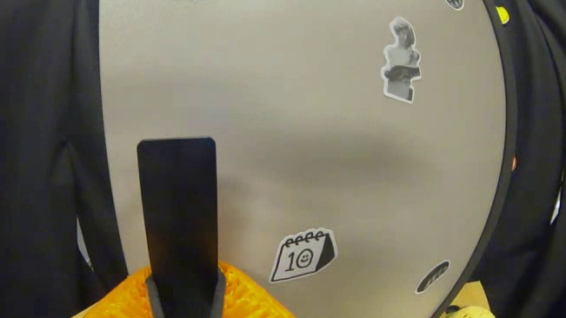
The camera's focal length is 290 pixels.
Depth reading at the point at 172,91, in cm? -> 12
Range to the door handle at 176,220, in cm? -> 9
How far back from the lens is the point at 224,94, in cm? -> 12
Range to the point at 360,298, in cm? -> 16
